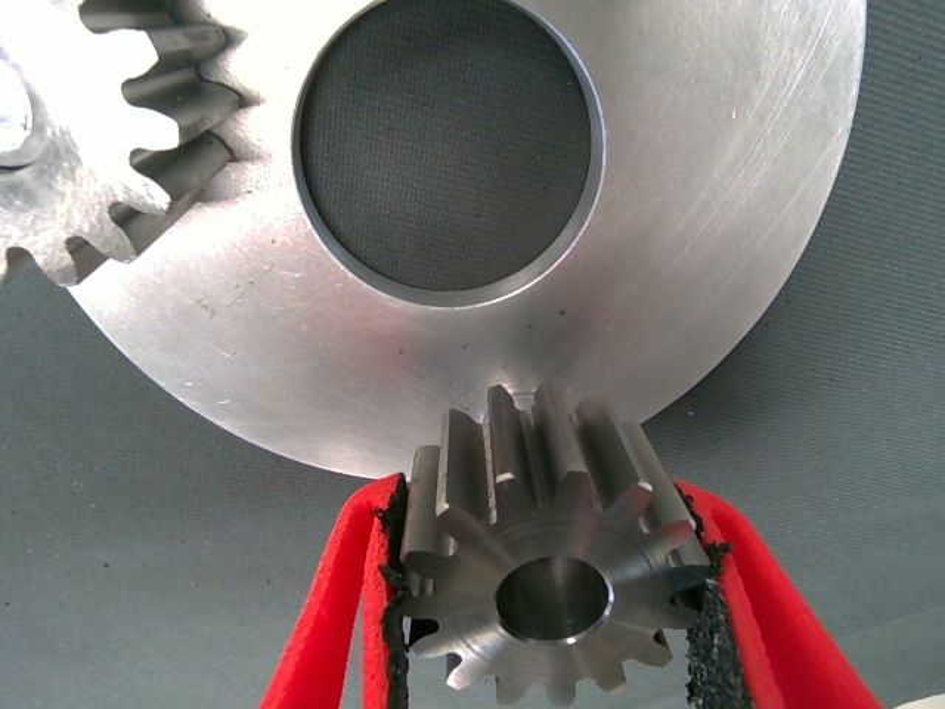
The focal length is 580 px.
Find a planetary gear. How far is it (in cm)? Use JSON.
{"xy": [552, 554], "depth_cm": 7.2}
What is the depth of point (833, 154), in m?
0.101
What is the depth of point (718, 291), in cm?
11.2
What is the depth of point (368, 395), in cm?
11.5
